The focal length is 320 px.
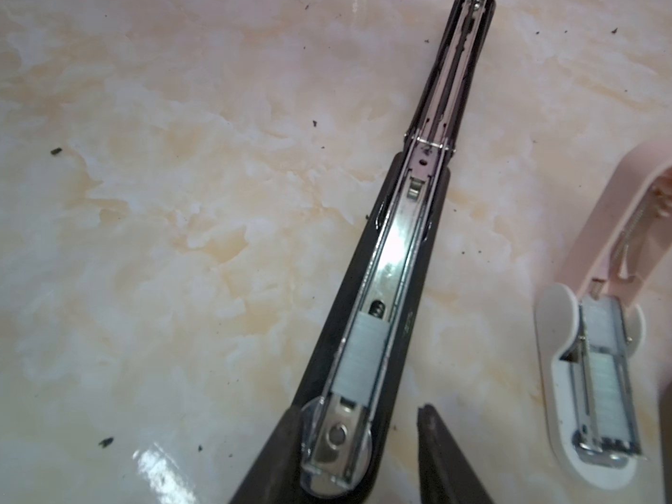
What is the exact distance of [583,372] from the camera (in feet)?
0.373

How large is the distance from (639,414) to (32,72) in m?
0.367

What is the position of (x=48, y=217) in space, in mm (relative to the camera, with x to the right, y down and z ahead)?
(-139, -16, 166)

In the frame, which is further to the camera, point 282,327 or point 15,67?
point 15,67

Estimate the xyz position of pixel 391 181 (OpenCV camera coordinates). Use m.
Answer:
(0.025, -0.030, 0.141)

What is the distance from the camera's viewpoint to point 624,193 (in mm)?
97

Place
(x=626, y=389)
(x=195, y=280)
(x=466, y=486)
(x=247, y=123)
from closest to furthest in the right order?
(x=466, y=486) < (x=626, y=389) < (x=195, y=280) < (x=247, y=123)

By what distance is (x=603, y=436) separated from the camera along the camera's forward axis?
0.342 feet

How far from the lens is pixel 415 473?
4.57 inches

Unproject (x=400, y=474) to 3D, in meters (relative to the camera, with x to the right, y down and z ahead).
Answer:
(0.024, 0.075, 0.116)

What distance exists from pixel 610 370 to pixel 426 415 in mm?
80

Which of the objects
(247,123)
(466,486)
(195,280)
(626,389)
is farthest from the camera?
(247,123)

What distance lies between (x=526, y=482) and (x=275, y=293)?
11.8cm

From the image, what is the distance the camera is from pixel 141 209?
16.7 centimetres

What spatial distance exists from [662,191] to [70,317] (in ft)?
0.728

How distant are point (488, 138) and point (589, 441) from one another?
5.83 inches

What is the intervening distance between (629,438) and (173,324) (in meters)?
0.175

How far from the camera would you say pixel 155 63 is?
0.712ft

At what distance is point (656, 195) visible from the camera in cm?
9.3

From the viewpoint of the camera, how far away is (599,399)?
0.108 metres

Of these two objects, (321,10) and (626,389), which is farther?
(321,10)

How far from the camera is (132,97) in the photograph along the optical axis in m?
0.202

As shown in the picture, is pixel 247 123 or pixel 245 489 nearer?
pixel 245 489
